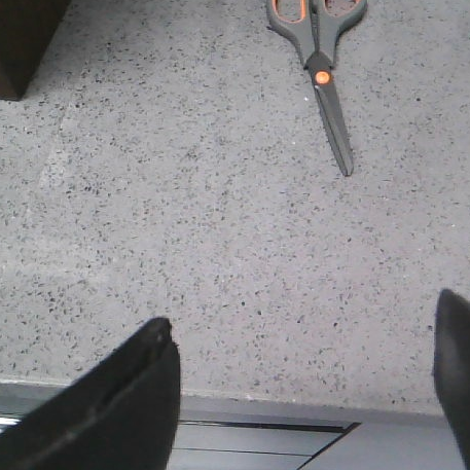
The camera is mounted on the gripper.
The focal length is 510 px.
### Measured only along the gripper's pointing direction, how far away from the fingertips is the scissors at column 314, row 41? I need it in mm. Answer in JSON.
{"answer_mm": 299}

